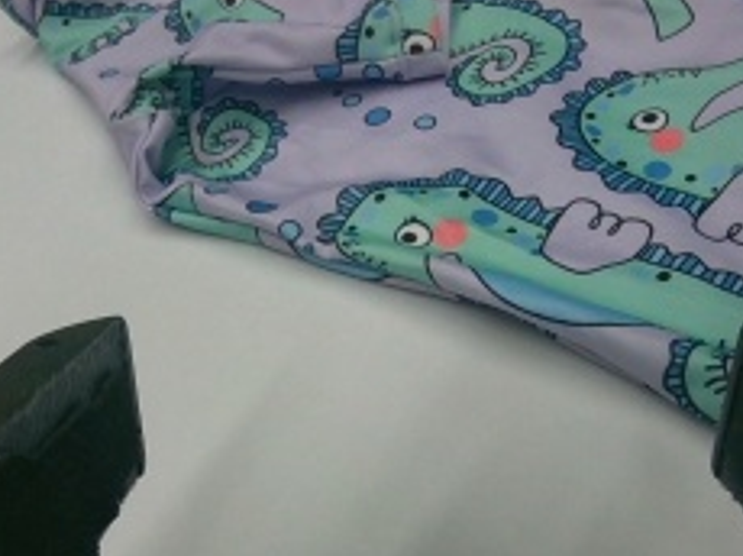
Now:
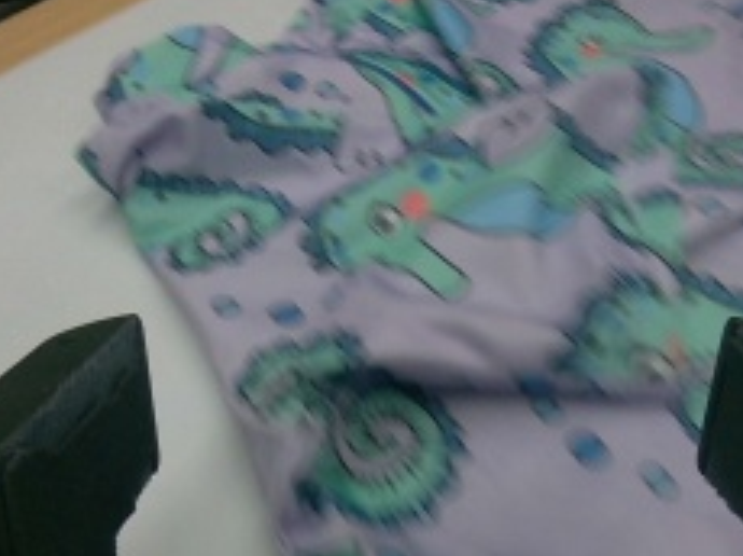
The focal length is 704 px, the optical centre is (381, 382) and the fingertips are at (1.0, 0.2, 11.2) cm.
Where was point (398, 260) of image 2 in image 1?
[236, 17]
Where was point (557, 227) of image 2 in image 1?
out of view
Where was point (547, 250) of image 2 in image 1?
out of view
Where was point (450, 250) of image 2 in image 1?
[275, 1]
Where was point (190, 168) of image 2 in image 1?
out of view
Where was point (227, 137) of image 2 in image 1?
out of view
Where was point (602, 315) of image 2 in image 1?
[377, 10]
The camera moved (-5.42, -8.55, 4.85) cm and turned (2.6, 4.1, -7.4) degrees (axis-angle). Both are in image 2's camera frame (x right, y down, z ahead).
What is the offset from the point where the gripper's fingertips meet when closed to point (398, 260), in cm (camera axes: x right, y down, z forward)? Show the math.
In image 1: (236, 17)
Lens distortion: small
Without the rotation = (236, 17) rotated by (-2.6, -4.1, 7.4) degrees = (233, 33)
Parallax in y = 33 − 260 = -227 px
Pixels from centre = 33 − 382 = -349 px
Depth = (focal length × move down − pixels from centre × move ahead) / parallax = (704 × (-8.55) − (-349) × 4.85) / (-227) = (-6019.2 − (-1692.65)) / (-227) = -4326.55 / (-227) = 19.1 cm
Right of the camera = (x − centre x) × depth / focal length = (398 − 381) × 19.1 / 704 = 0.5 cm
Down from the camera = (y − centre y) × depth / focal length = (260 − 382) × 19.1 / 704 = -3.3 cm
From the fingertips = (right, down, depth) − fingertips = (0.5, -3.3, 19.1) − (1.0, 0.2, 11.2) = (-0.5, -3.5, 7.9) cm
Would closing now pinch that exact spot? no
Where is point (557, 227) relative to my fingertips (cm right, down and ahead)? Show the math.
In image 1: out of view, so can't triangulate
Depth by eye ≈ 18.9 cm
Right of the camera = (x − centre x) × depth / focal length = (557 − 381) × 18.9 / 704 = 4.7 cm
Down from the camera = (y − centre y) × depth / focal length = (227 − 382) × 18.9 / 704 = -4.2 cm
From the fingertips = (right, down, depth) − fingertips = (4.7, -4.2, 18.9) − (1.0, 0.2, 11.2) = (3.7, -4.4, 7.7) cm
Would closing now pinch that exact spot? no
